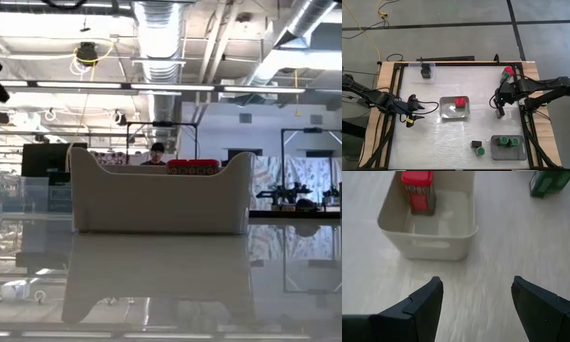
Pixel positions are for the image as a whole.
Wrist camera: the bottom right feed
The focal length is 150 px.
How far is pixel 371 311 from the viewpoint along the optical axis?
0.234 meters

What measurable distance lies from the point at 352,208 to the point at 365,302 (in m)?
0.205

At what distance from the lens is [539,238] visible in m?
0.313

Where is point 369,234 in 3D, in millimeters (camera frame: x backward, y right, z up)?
(-299, -165, 42)

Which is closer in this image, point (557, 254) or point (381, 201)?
point (557, 254)

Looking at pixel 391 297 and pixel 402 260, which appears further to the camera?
pixel 402 260

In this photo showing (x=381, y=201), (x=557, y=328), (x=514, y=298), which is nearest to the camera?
(x=557, y=328)

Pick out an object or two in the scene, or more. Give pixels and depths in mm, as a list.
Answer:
- tray (427, 249): 235 mm
- red box (418, 191): 268 mm

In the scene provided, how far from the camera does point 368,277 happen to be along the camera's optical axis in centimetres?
25.9

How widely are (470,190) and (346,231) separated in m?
0.264

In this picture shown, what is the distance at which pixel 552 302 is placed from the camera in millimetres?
65

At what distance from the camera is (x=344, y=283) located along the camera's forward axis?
252 mm

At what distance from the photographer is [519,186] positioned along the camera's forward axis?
15.35 inches

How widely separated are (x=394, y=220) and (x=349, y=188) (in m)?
0.189

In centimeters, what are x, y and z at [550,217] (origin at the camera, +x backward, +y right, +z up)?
(-34.4, 21.8, 9.0)

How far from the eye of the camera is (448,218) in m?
0.325

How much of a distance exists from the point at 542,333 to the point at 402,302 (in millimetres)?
66

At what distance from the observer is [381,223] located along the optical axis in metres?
0.221
